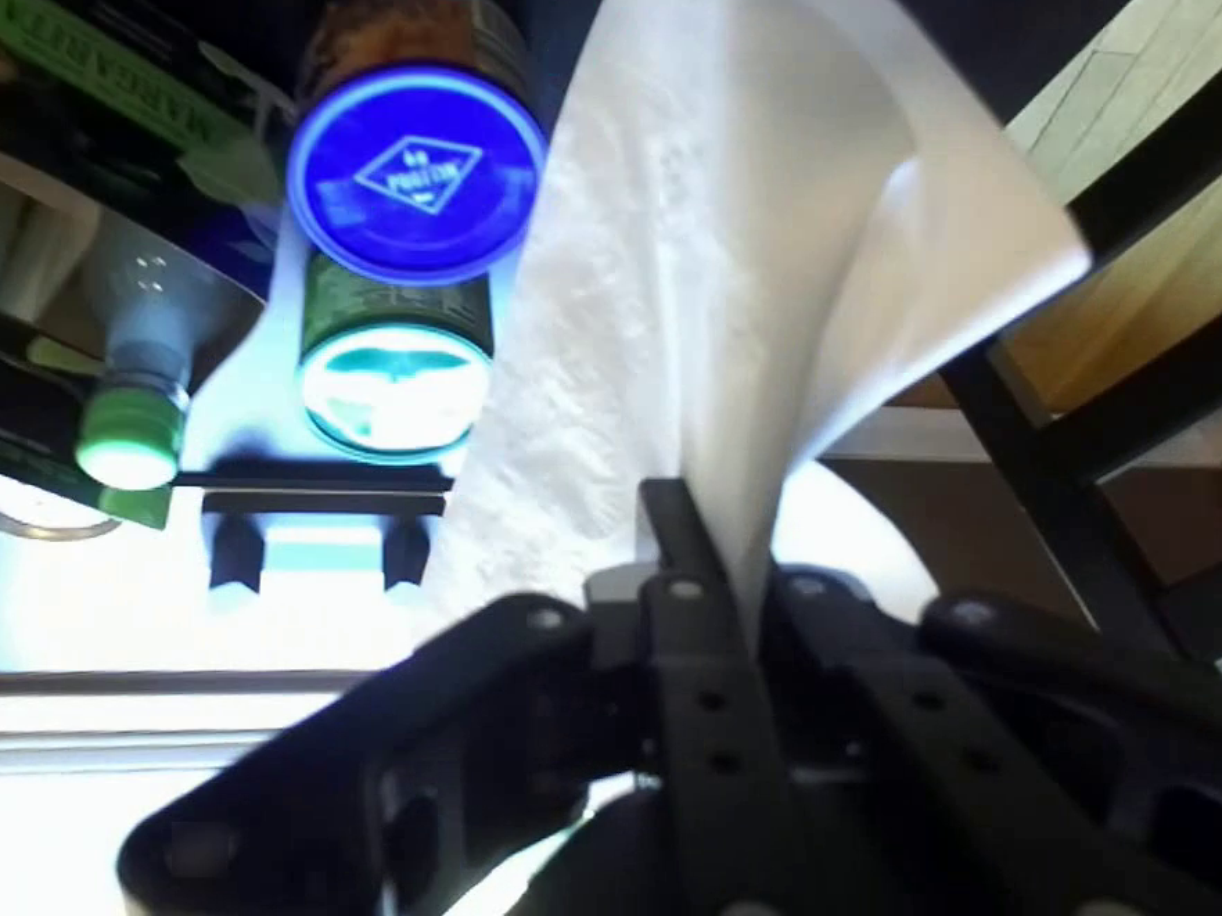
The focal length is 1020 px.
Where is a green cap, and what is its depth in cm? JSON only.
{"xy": [132, 433], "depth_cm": 27.2}
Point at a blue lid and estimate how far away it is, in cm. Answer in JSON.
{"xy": [421, 144], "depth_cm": 33.1}
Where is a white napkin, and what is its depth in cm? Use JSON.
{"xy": [802, 227], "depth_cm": 14.6}
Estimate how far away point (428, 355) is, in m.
0.40
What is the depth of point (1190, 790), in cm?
10.1
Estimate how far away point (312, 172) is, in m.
0.33
